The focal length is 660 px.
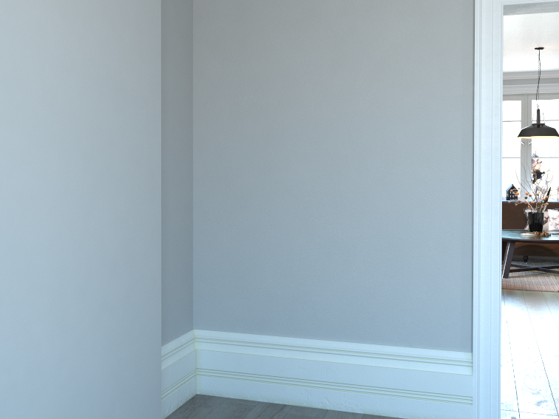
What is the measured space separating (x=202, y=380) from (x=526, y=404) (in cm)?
177

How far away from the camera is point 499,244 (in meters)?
3.24

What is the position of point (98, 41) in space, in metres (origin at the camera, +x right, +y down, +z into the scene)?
(-0.64, -0.60, 2.29)

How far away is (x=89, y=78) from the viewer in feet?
7.37

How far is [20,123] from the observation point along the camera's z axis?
6.30 feet

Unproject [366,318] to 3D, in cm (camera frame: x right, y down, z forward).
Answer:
(45, 57, 347)

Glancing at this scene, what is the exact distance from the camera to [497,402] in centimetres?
328

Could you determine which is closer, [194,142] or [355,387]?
[355,387]

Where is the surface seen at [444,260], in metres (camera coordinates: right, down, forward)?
(0.83, 0.26, 3.34)

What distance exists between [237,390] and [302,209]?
3.50ft

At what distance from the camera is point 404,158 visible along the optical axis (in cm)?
336

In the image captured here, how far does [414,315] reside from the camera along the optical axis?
11.1ft

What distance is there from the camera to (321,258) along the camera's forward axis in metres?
3.53

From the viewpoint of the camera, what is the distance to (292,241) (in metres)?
3.57

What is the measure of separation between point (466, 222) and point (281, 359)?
48.2 inches

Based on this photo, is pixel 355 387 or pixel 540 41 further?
pixel 540 41

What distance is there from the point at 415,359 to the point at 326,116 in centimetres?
134

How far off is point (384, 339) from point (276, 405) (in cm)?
68

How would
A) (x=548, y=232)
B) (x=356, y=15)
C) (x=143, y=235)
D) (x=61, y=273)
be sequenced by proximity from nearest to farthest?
(x=61, y=273) → (x=143, y=235) → (x=356, y=15) → (x=548, y=232)

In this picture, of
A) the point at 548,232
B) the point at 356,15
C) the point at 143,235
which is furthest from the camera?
the point at 548,232

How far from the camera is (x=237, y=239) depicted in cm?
366

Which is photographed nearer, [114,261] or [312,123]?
[114,261]

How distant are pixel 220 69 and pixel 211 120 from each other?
290mm
